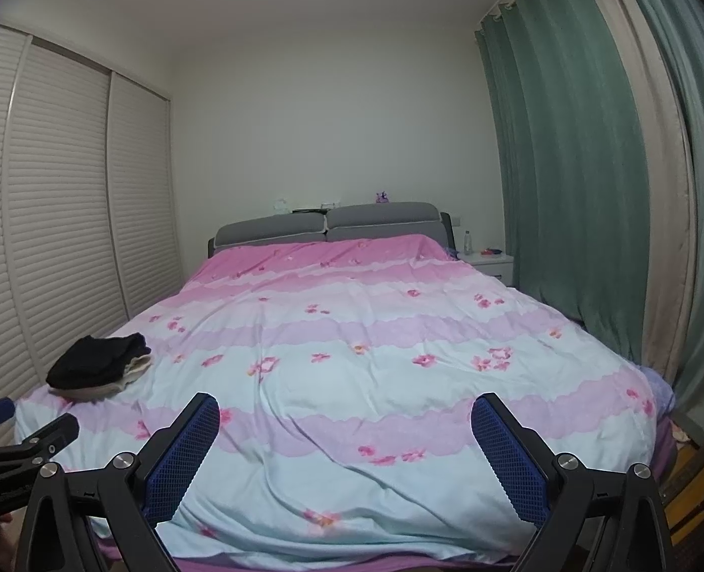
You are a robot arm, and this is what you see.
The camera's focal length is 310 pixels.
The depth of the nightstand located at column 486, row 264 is 2405 millimeters.
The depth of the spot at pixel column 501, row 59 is 1791 millimeters.
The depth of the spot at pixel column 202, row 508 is 343 millimeters.
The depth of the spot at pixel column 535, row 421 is 461 millimeters.
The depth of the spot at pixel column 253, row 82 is 2297 millimeters.
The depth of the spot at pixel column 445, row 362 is 711 millimeters.
